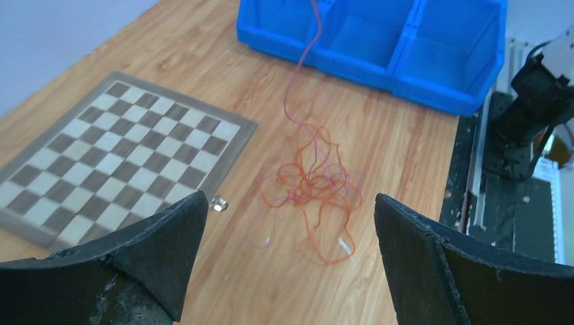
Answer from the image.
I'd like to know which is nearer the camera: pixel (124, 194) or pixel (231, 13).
Pixel (124, 194)
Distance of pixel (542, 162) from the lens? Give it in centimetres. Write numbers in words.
Forty-nine centimetres
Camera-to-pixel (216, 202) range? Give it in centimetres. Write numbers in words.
Forty-two centimetres
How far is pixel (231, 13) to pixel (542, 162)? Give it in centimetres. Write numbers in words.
Sixty-nine centimetres
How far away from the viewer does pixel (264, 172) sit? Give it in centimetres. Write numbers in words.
Forty-five centimetres
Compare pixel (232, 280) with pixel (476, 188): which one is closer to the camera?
Pixel (232, 280)
